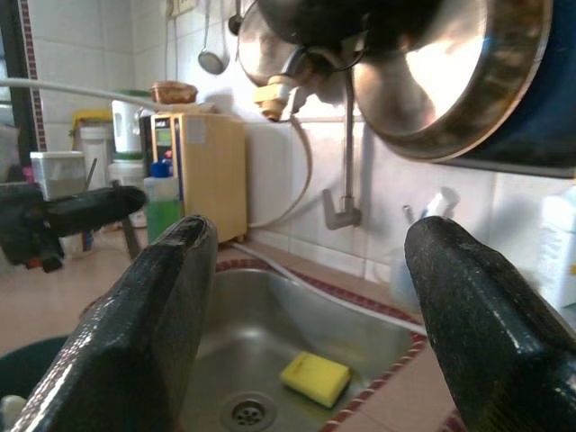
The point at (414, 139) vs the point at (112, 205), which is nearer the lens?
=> The nearer one is the point at (112, 205).
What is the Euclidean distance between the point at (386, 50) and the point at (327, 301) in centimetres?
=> 39.0 centimetres or so.
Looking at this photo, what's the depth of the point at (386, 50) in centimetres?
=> 48.4 centimetres from the camera.
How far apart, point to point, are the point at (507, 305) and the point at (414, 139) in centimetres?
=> They're about 44.9 centimetres apart.
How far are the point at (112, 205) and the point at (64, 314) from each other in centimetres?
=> That's roughly 29.7 centimetres.
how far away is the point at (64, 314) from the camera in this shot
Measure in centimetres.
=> It's roughly 50.9 centimetres from the lens.
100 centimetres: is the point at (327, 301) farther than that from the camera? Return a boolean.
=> False
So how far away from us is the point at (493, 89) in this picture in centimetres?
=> 39.4 centimetres.
